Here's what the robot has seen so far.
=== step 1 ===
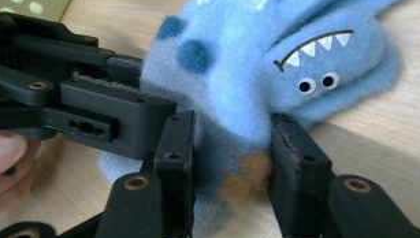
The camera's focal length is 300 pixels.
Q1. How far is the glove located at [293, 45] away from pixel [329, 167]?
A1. about 4.5cm

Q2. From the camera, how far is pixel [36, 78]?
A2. about 10.5cm

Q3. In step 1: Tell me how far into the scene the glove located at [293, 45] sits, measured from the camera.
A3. about 9.7cm

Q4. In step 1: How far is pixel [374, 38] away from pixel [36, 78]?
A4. about 11.4cm

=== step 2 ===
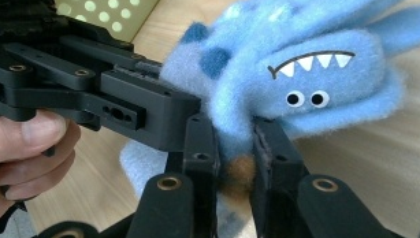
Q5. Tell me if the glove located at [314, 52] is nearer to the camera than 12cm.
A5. yes

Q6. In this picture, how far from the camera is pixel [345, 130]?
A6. about 14.8cm

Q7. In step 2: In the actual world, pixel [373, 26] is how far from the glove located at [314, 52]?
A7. about 2.2cm

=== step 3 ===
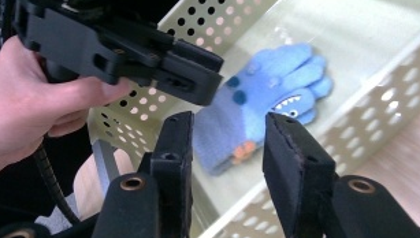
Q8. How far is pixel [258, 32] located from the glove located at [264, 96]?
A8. about 10.8cm

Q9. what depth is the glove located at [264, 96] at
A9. about 25.2cm

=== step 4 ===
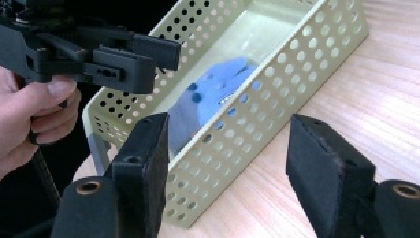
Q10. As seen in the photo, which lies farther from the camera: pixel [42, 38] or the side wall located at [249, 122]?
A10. the side wall located at [249, 122]

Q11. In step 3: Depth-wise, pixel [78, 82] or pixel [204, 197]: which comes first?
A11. pixel [78, 82]

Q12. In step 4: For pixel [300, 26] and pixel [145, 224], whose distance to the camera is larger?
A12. pixel [300, 26]

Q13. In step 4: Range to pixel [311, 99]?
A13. about 29.2cm

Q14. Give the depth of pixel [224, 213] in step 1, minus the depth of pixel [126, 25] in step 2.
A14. -16.9cm

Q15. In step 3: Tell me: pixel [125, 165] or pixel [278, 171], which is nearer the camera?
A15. pixel [278, 171]

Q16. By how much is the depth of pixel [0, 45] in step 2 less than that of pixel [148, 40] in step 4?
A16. 12.0cm

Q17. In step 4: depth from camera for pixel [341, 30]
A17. about 26.7cm

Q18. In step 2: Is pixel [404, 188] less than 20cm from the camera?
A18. yes

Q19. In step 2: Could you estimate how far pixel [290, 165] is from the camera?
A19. about 6.9cm

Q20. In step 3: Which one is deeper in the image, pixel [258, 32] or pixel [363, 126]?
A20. pixel [258, 32]

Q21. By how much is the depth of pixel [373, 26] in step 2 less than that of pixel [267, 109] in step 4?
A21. 17.9cm

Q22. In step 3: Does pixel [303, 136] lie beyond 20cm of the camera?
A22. no

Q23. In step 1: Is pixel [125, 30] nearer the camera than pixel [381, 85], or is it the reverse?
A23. pixel [381, 85]

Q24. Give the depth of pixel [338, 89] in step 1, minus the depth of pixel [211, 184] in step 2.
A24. 2.9cm

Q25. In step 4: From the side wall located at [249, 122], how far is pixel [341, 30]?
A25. about 11.6cm

